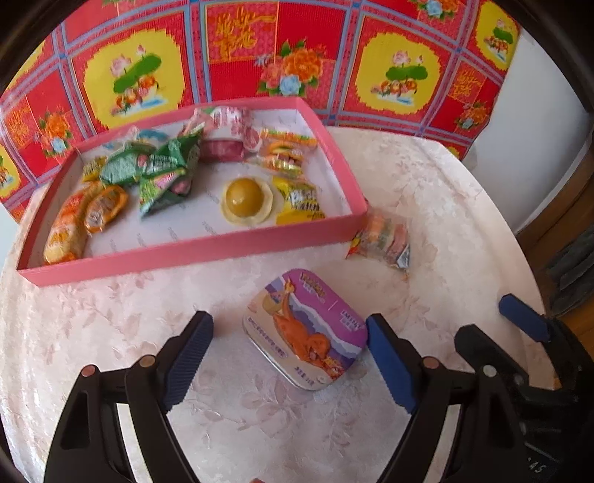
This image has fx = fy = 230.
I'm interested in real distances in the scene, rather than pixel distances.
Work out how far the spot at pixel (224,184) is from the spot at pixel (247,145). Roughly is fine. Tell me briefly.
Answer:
Around 4 centimeters, point to point.
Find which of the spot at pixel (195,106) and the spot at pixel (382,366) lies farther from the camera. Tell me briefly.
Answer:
The spot at pixel (195,106) sits farther back.
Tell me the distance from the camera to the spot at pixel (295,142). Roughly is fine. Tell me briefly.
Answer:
Roughly 17 centimeters.
